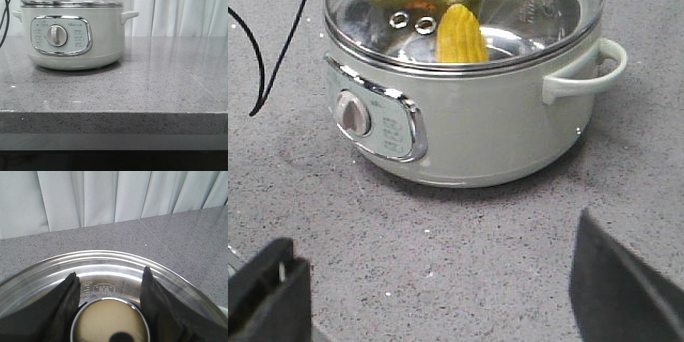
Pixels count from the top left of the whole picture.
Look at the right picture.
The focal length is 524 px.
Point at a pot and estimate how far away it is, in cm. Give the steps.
Location: (484, 128)
Opposite edges: (327, 78), (623, 47)
Span in the image = √((623 − 327)² + (78 − 47)²) = 298 px
Physical span ≈ 23.4 cm
Depth = focal length × physical span ÷ span in the image = 524 × 23.4 ÷ 298 = 41.1 cm
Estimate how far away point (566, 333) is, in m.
0.360
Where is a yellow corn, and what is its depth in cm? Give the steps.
Location: (460, 34)
Opposite edges: (437, 33), (481, 33)
Span in the image = 481 − 437 = 44 px
Physical span ≈ 4.2 cm
Depth = focal length × physical span ÷ span in the image = 524 × 4.2 ÷ 44 = 50.0 cm
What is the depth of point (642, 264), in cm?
9.2
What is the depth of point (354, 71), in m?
0.406
